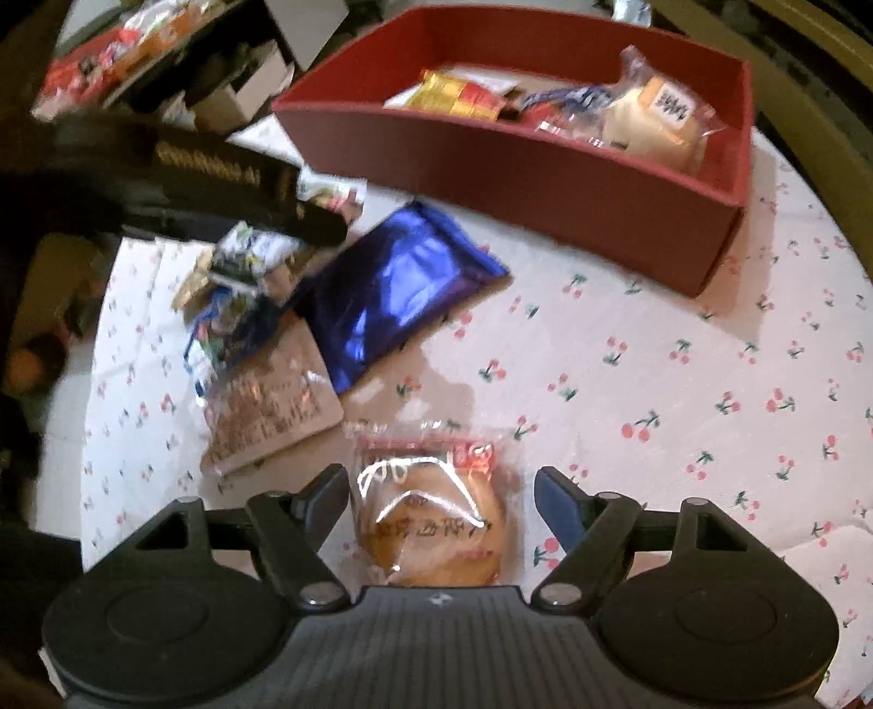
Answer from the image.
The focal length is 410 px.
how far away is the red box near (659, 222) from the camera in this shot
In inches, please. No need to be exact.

About 6 in.

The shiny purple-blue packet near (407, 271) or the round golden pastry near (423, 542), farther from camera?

The shiny purple-blue packet is further.

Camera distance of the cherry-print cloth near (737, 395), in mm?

156 mm.

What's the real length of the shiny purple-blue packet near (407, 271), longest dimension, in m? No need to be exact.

I'd put the shiny purple-blue packet near (407, 271) at 0.10 m.

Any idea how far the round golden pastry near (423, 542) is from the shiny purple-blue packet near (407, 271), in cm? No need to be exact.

Looks like 13 cm.

